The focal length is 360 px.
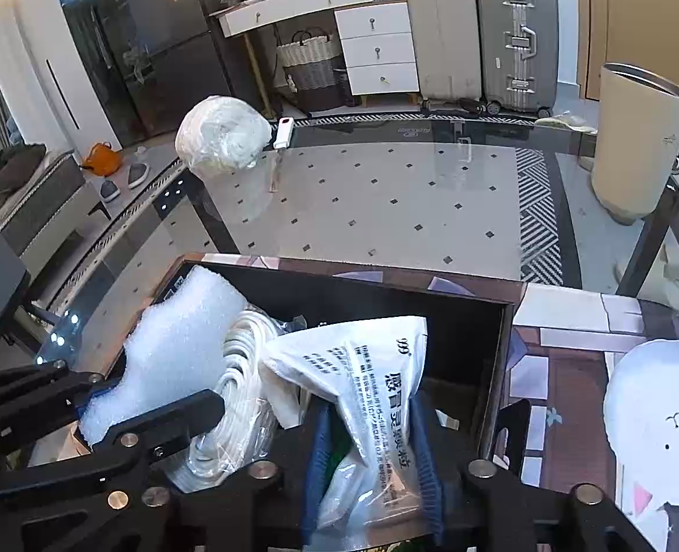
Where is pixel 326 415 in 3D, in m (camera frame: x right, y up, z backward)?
(-0.004, -0.042, -0.102)

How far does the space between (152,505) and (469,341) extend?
13.1 cm

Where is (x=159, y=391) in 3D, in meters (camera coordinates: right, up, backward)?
(-0.074, -0.044, -0.126)

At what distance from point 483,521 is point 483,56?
168.3 centimetres

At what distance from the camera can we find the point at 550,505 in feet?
0.195

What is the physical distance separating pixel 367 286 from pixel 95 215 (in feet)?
7.007

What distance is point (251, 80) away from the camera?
184.6 cm

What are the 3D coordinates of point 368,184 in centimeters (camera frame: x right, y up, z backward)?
(2.8, 9.1, -34.4)

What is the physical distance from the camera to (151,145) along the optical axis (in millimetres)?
2291

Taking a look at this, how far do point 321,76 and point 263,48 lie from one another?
480mm

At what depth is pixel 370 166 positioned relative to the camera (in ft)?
1.217

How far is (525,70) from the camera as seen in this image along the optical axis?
1207mm

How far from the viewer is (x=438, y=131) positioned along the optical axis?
40.9 cm

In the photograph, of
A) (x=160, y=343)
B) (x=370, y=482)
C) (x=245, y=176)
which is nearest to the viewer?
(x=370, y=482)

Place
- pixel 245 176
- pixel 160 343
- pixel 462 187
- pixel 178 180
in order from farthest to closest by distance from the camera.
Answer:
pixel 178 180 → pixel 245 176 → pixel 462 187 → pixel 160 343

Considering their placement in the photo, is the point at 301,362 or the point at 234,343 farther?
the point at 234,343

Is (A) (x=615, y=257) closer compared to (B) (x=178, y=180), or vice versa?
(A) (x=615, y=257)

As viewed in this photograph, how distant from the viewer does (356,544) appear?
0.084 metres

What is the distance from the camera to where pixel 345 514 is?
3.49 inches

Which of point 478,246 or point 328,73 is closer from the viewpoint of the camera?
point 478,246

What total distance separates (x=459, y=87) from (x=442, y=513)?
1729 mm

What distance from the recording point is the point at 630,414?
0.135 m

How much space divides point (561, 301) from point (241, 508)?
213 millimetres
